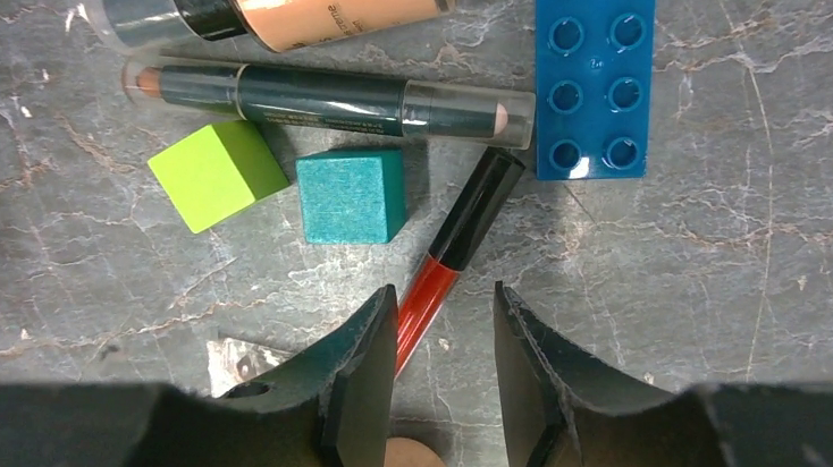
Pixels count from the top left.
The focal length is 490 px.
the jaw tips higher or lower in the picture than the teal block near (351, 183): lower
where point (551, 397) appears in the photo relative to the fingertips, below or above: below
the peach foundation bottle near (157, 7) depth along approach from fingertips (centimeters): 4.4
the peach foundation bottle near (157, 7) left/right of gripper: left
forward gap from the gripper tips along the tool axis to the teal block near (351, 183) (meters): 0.017
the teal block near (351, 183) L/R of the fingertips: left
